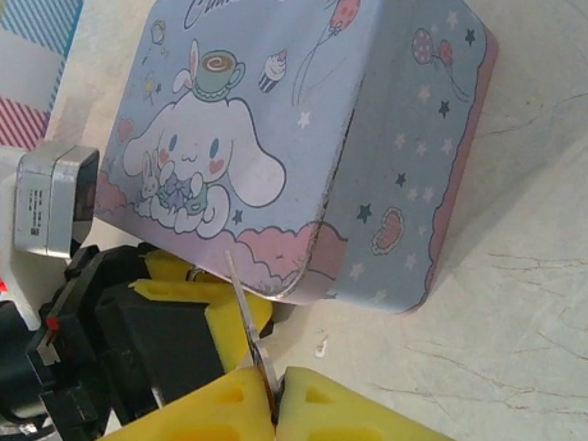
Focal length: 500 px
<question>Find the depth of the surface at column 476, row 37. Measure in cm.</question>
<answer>19.3 cm.</answer>
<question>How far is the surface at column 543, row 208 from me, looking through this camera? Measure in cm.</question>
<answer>Close to 18.0 cm.</answer>
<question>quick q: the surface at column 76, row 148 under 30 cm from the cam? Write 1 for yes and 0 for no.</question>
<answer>1</answer>
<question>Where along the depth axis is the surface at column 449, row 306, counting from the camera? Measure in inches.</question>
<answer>Roughly 7.7 in from the viewpoint.</answer>
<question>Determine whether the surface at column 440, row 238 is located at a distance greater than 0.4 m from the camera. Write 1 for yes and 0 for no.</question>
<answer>0</answer>
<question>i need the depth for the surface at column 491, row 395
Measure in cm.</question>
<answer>It's about 17.7 cm away.</answer>
